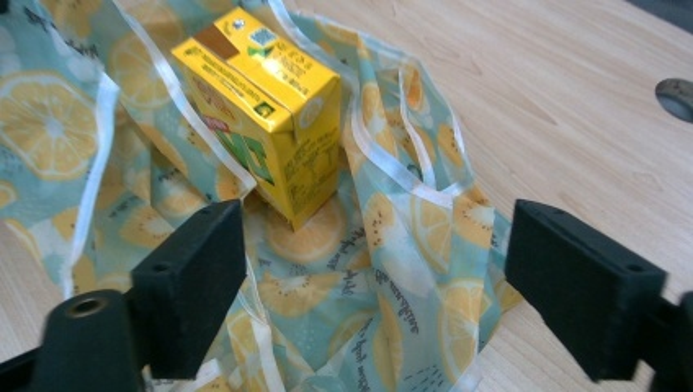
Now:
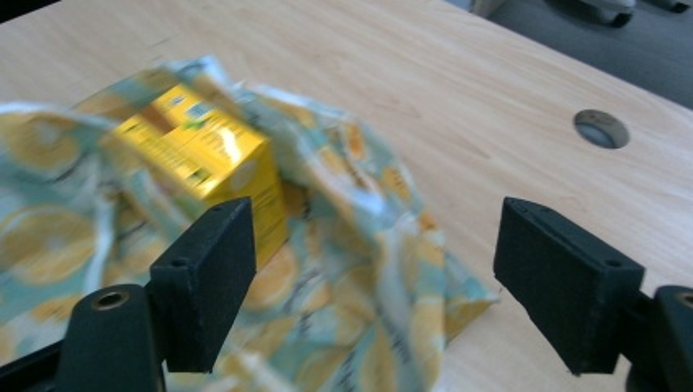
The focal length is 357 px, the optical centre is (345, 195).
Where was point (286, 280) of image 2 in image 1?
[333, 234]
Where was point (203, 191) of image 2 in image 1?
[269, 125]
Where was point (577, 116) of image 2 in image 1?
[660, 86]
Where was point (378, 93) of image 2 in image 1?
[437, 45]
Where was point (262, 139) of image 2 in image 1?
[333, 73]
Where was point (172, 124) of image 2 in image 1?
[234, 49]
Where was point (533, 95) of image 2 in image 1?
[610, 58]
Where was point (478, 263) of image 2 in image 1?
hidden
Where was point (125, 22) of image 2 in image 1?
out of view
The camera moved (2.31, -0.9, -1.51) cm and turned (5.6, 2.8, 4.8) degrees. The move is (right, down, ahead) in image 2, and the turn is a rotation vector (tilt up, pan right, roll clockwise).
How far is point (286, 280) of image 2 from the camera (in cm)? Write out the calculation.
In image 1: (333, 234)
Lens distortion: small
Corrected for the turn = (333, 234) rotated by (-5.6, -2.8, -4.8) degrees = (320, 272)
Disparity in x = 320 - 286 = 34 px
Pixels from centre = 320 - 345 = -25 px
Depth = (focal length × move right - pixels from centre × move ahead) / disparity = (357 × 2.31 - (-25) × (-1.51)) / 34 = (824.67 - 37.75) / 34 = 786.92 / 34 = 23.1 cm
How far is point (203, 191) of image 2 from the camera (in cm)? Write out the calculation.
In image 1: (269, 125)
Lens distortion: small
Corrected for the turn = (269, 125) rotated by (-5.6, -2.8, -4.8) degrees = (248, 167)
Disparity in x = 248 - 203 = 45 px
Pixels from centre = 248 - 345 = -97 px
Depth = (focal length × move right - pixels from centre × move ahead) / disparity = (357 × 2.31 - (-97) × (-1.51)) / 45 = (824.67 - 146.47) / 45 = 678.2 / 45 = 15.1 cm
